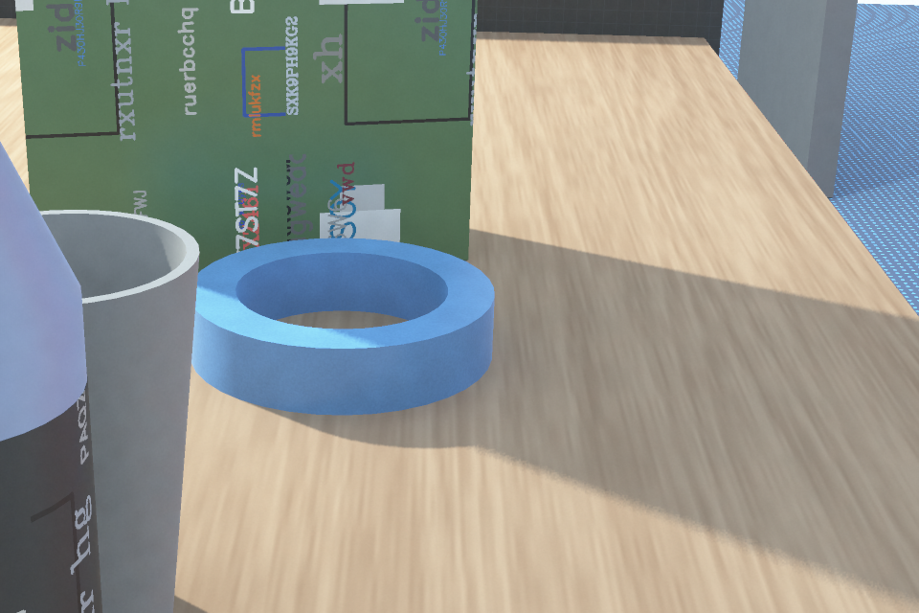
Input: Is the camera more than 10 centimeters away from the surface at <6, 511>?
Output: yes
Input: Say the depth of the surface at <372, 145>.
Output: The depth of the surface at <372, 145> is 62.2 centimeters.
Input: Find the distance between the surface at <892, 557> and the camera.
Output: By my estimate, the surface at <892, 557> is 43.7 centimeters from the camera.
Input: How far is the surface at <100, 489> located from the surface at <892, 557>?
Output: The estimated distance from the surface at <892, 557> to the surface at <100, 489> is 22.3 centimeters.
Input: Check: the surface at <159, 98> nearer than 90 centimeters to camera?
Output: yes
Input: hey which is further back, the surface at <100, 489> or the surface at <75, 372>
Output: Of the surface at <100, 489> and the surface at <75, 372>, the more remote from the camera is the surface at <100, 489>.
